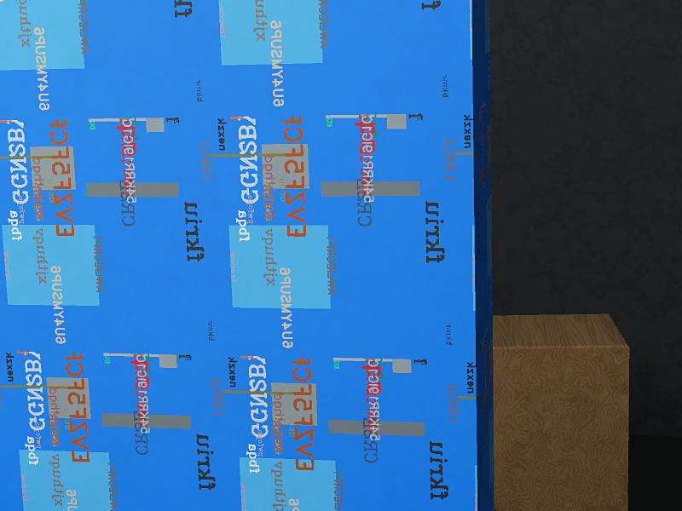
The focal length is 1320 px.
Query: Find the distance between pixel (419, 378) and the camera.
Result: 12.7 inches
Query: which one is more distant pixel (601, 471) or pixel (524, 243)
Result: pixel (524, 243)
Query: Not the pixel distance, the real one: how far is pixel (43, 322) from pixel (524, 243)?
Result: 124.0 inches
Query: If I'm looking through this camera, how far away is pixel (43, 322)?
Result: 13.4 inches
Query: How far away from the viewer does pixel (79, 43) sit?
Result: 12.8 inches
